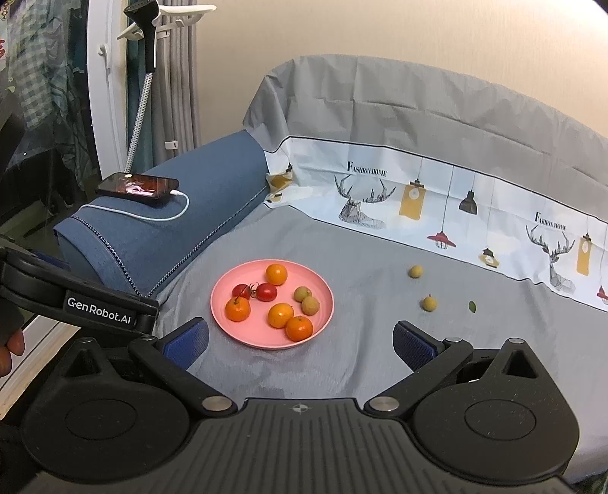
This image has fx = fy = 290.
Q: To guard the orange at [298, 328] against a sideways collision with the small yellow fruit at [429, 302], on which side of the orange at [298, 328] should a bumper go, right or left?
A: Right
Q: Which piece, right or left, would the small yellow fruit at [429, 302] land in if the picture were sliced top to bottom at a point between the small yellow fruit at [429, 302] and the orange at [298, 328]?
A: Right
